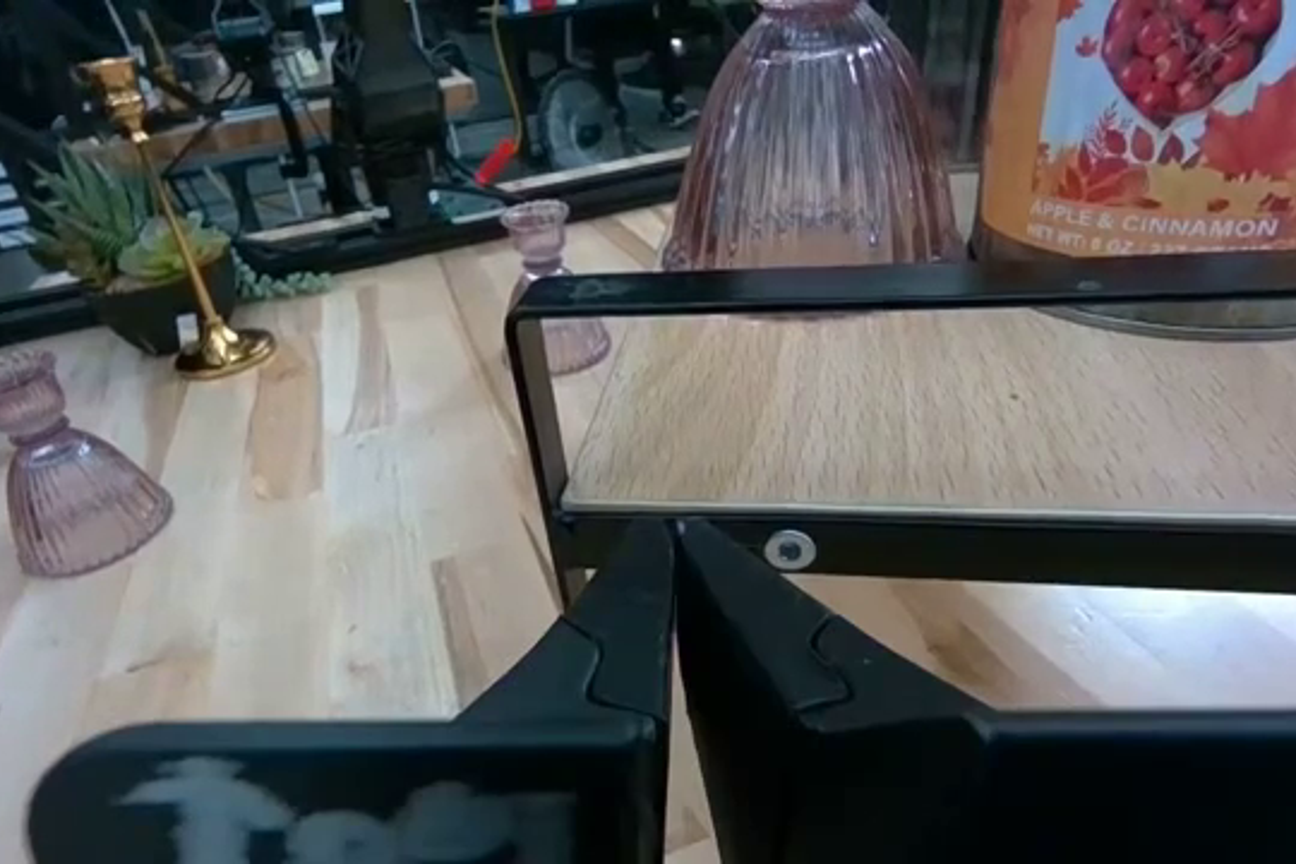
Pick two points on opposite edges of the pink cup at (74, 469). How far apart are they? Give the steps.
Real span ≈ 10.2 cm
Opposite edges: (34, 351), (106, 564)
Apparent span = sqrt((106 - 34)^2 + (564 - 351)^2) = 225 px
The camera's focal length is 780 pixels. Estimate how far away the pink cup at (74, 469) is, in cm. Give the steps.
Depth = focal length * real span / apparent span = 780 * 10.2 / 225 = 35.4 cm
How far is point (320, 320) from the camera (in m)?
0.593
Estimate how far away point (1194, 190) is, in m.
0.125
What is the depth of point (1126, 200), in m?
0.132
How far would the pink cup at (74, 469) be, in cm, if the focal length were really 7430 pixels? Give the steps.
Depth = focal length * real span / apparent span = 7430 * 10.2 / 225 = 336.8 cm
